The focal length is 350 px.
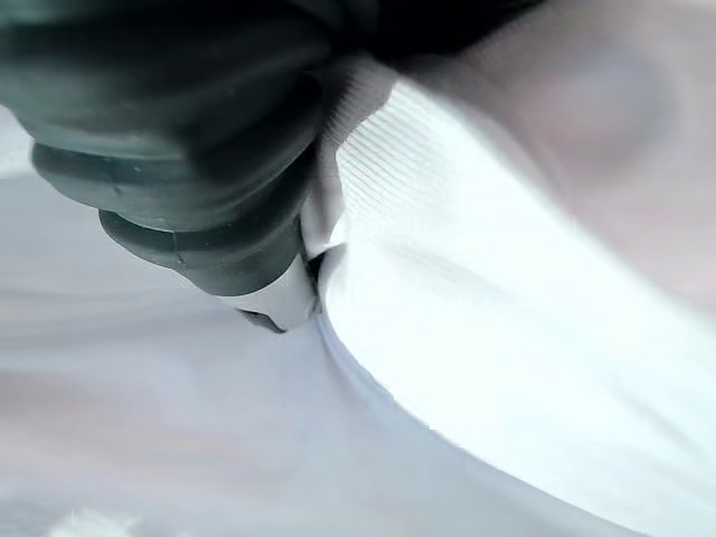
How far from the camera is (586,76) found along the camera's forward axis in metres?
0.073

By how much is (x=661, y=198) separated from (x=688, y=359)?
3.5 cm

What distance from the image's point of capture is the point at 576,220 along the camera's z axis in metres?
0.068

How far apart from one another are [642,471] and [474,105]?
0.116m

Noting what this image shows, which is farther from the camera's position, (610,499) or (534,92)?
(610,499)

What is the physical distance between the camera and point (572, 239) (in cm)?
7.0

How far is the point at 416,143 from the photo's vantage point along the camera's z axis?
6.4 cm

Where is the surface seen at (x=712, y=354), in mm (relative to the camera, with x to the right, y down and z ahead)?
(78, 15, 73)

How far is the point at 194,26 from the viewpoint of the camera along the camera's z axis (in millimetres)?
40

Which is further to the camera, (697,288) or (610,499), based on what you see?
(610,499)

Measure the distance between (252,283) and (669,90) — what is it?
9.4 centimetres

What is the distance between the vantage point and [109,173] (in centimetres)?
5.7

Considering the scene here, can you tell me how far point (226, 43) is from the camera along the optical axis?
0.043 meters

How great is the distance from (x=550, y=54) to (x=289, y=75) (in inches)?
2.23

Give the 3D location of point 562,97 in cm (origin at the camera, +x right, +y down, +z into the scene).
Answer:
(4.6, -3.9, 7.4)

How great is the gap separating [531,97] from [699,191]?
0.135 ft

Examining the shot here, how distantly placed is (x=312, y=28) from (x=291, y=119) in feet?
0.041

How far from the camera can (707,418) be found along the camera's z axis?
3.16 inches

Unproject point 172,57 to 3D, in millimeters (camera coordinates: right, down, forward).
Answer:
(-19, -26, 40)

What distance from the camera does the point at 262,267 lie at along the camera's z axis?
70 mm

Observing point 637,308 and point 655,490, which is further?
point 655,490
